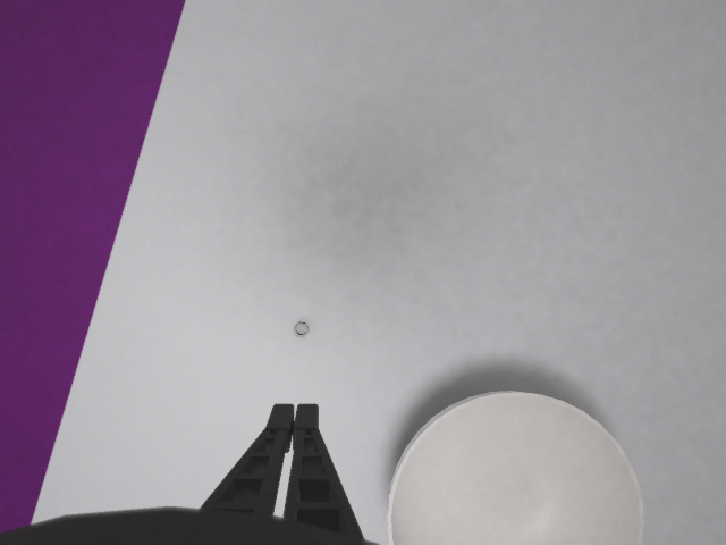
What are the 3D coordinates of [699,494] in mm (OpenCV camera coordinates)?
(303, 203, 404)

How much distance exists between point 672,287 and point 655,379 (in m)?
0.086

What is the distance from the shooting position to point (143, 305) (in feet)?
1.116

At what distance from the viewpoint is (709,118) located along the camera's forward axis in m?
0.405

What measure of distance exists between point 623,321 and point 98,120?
111.5 cm

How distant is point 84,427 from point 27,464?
869mm

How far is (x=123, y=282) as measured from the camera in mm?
338

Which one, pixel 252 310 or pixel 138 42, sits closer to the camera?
pixel 252 310

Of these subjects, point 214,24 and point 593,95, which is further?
point 593,95

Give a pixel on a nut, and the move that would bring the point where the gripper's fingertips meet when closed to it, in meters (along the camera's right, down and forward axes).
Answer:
(301, 335), offset (-0.031, 0.002, 0.200)

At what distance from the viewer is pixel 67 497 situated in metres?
0.331

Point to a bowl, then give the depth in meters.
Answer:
(514, 478), 0.379 meters

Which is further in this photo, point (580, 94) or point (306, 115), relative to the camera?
point (580, 94)

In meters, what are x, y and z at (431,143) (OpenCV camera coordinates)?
(0.060, -0.118, 0.373)

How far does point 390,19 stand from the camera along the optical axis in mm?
368

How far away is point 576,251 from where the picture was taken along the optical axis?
1.280 feet

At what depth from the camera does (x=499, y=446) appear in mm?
377

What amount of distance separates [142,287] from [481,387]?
0.324 m

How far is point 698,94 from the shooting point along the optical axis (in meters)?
0.404
